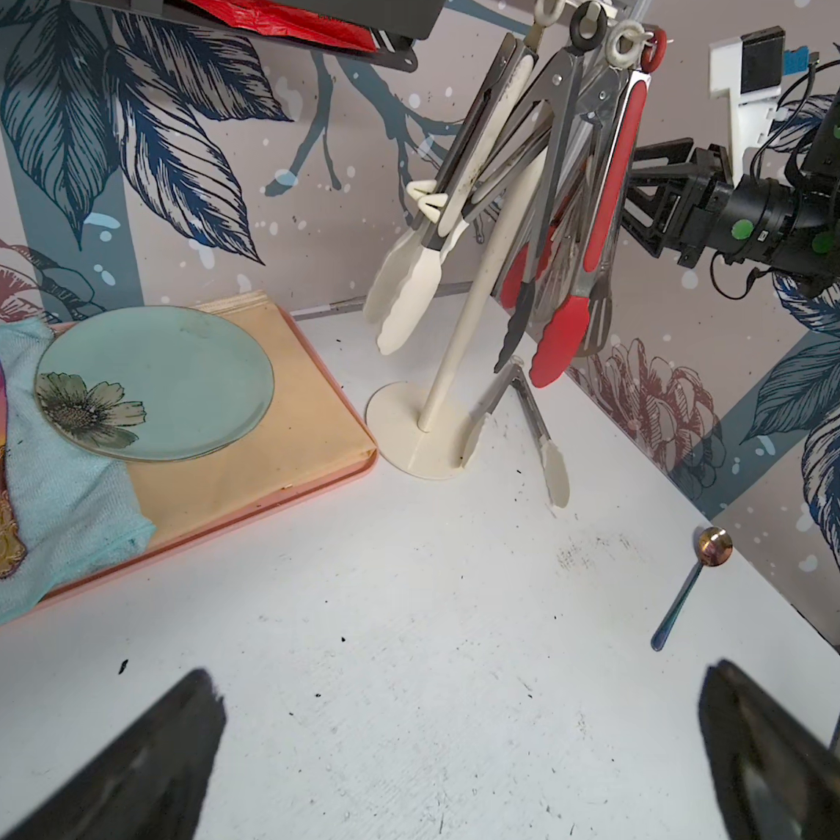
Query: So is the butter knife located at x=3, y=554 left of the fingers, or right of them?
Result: left
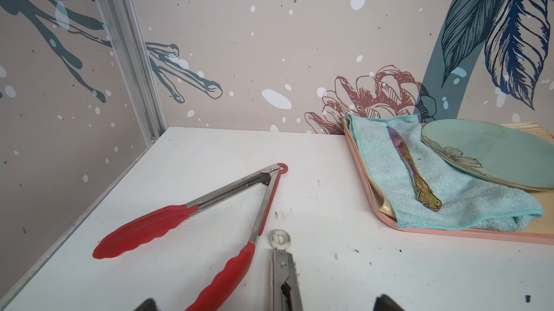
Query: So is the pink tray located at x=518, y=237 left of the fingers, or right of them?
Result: right
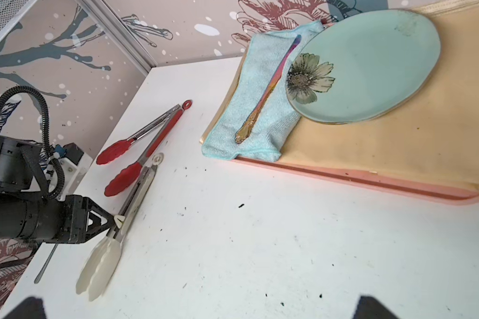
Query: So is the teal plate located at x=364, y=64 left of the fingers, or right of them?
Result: right
